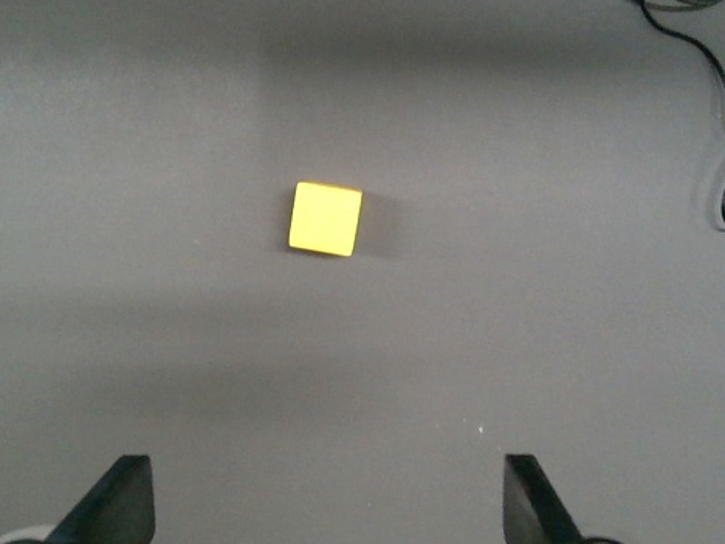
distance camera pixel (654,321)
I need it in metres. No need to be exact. 0.52
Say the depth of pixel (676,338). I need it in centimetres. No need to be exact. 52
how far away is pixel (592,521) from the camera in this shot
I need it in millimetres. 557
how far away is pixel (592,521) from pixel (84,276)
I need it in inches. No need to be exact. 20
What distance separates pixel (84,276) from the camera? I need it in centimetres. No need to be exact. 52
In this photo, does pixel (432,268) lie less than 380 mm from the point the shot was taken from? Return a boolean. false
